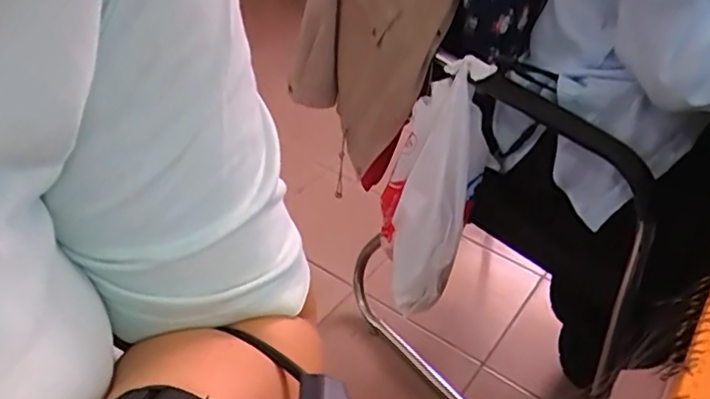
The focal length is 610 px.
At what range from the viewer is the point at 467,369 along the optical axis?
132.6cm

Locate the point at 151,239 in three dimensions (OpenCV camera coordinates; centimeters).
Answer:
(-7.3, 1.4, 22.0)

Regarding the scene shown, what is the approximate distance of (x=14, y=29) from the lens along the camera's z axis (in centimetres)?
14.7

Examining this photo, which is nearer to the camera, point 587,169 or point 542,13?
point 587,169

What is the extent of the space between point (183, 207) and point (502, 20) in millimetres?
866

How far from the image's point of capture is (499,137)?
102.7 centimetres

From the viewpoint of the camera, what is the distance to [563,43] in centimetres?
88.7

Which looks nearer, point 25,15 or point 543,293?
point 25,15

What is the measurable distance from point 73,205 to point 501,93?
0.800 metres

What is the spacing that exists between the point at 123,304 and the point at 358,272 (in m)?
1.126

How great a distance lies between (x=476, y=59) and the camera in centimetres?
91.3

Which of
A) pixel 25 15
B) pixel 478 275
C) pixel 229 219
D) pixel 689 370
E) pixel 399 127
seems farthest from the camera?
pixel 478 275

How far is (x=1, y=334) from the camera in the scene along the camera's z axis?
6.52 inches

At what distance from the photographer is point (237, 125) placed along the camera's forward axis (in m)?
0.239

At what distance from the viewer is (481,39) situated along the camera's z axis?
986 millimetres

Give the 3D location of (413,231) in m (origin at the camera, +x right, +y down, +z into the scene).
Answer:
(0.093, 0.051, 0.973)

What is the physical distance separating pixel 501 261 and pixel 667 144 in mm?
876

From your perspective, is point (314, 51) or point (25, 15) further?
point (314, 51)

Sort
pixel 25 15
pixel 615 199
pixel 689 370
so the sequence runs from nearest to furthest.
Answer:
1. pixel 25 15
2. pixel 689 370
3. pixel 615 199

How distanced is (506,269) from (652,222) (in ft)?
2.990

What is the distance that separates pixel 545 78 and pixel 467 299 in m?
0.943

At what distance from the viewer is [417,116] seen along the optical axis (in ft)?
3.309

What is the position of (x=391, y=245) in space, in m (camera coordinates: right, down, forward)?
(0.062, 0.079, 1.046)
